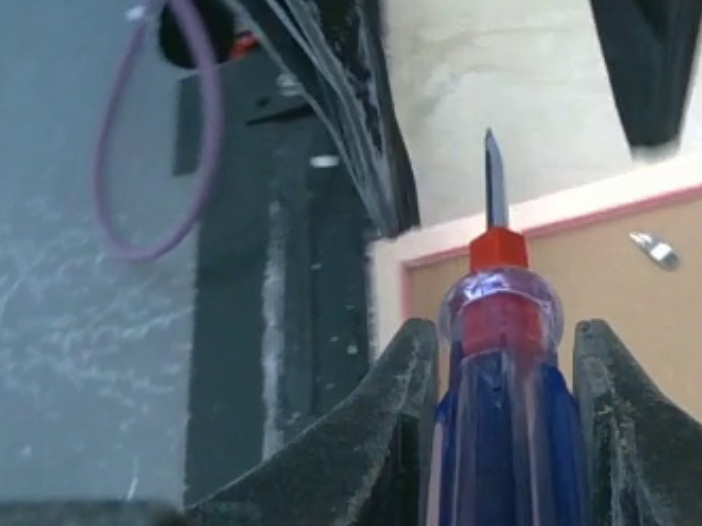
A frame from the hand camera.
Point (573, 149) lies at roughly 429 millimetres from the camera.
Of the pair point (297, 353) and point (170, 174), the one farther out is point (170, 174).
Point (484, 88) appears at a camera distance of 469 millimetres.
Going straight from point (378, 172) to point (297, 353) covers 278 millimetres.
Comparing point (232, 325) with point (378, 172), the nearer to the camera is point (378, 172).
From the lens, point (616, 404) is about 101 millimetres away.
